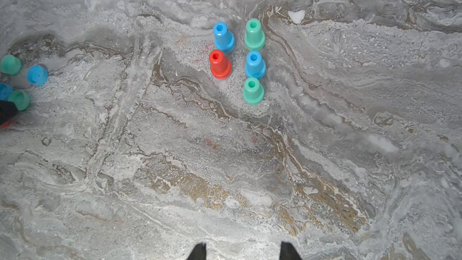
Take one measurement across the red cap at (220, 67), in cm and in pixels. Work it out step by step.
Physical size ≈ 3.2 cm
Edge pixels: (218, 50), (222, 78)
Size in the image = √((222 - 218)² + (78 - 50)²) = 28 px
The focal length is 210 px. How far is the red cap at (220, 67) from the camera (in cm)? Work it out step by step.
Distance = focal length × physical size / size in the image = 210 × 3.2 / 28 = 24.0 cm
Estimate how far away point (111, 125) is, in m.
0.281
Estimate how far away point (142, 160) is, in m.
0.270
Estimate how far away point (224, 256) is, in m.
0.243
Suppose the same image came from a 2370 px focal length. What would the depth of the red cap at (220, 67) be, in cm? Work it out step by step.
Distance = focal length × physical size / size in the image = 2370 × 3.2 / 28 = 270.9 cm
